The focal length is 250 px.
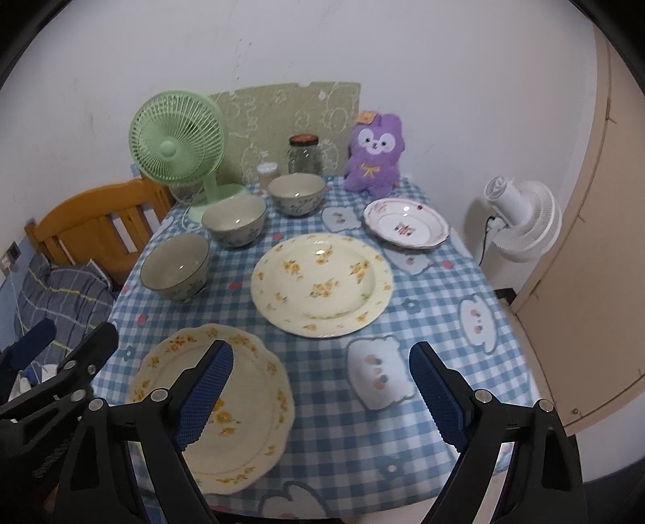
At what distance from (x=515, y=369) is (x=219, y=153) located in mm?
629

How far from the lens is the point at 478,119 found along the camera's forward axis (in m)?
0.523

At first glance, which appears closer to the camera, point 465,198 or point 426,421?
point 426,421

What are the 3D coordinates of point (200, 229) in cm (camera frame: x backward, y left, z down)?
(-51.3, 27.4, -10.8)

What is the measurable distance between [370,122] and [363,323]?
0.488m

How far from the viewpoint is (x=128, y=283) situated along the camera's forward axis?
0.399 meters

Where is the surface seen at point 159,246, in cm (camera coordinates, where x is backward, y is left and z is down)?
(-36.0, 27.6, -5.2)

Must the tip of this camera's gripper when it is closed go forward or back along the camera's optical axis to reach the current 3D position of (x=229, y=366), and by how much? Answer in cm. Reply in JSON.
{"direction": "back", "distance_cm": 2.4}

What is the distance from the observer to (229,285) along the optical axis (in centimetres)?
39.3

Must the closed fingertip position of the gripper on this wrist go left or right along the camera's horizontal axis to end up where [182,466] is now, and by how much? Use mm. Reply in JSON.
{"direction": "left", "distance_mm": 37}

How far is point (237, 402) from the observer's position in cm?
25.3

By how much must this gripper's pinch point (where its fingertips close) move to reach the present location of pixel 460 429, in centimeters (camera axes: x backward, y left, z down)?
(6.9, -4.4, 1.3)

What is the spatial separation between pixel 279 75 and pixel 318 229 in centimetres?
40.4

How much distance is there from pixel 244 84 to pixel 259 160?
22.0 centimetres

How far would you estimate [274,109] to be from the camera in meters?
0.513

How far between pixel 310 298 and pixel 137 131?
45.8 cm

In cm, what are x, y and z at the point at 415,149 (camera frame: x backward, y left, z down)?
(-61.3, -27.5, -36.7)

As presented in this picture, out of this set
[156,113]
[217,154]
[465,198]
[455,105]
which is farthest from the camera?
[465,198]

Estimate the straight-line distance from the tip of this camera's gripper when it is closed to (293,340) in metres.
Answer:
0.201

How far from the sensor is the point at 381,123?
0.515 metres

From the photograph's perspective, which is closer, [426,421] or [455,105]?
[426,421]

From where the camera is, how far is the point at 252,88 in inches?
18.27

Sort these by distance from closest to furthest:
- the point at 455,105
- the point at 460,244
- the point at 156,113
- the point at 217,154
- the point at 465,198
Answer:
the point at 156,113 < the point at 217,154 < the point at 460,244 < the point at 455,105 < the point at 465,198

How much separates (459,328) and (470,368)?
0.066 meters

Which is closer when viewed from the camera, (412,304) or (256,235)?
(412,304)

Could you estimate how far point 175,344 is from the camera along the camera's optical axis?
0.282 meters

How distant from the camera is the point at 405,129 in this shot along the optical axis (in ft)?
1.869
